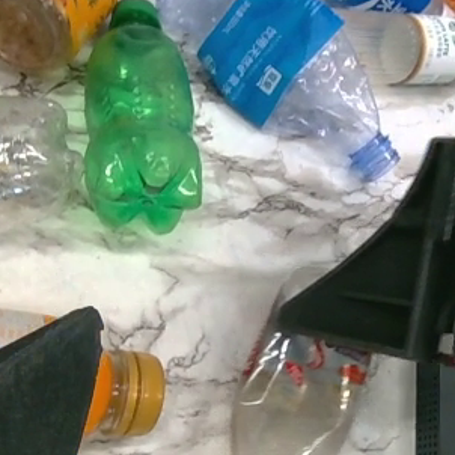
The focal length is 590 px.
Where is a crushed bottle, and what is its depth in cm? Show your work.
Position in the image: (300, 389)
Opposite edges: (234, 408), (341, 447)
Span in the image = sqrt((341 - 234)**2 + (447 - 408)**2) = 114 px
Real span ~ 5.8 cm
Depth = focal length * real span / span in the image = 590 * 5.8 / 114 = 30.0 cm
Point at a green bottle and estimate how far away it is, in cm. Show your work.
Position in the image: (142, 158)
Opposite edges: (86, 115), (193, 115)
Span in the image = 193 - 86 = 107 px
Real span ~ 5.5 cm
Depth = focal length * real span / span in the image = 590 * 5.5 / 107 = 30.3 cm
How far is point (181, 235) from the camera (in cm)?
35.2
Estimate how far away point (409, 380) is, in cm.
38.1
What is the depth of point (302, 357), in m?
0.299
